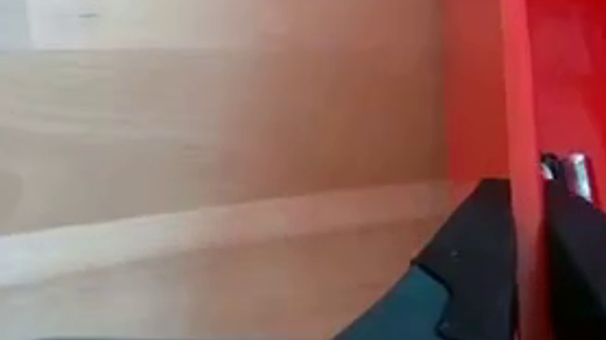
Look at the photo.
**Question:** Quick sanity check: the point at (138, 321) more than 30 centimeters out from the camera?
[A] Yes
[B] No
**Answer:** B

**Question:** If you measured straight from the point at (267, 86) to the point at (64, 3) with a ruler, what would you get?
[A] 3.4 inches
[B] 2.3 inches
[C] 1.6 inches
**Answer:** B

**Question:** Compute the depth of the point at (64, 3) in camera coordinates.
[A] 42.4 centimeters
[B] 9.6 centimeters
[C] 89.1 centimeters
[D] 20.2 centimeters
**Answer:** D

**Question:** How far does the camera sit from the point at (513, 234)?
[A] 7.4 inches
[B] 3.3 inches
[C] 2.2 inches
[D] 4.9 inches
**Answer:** B

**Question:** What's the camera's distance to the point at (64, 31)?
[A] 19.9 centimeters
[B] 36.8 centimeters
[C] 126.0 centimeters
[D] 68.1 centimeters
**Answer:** A

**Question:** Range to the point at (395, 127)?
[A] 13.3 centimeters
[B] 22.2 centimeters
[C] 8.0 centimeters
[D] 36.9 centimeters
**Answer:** B

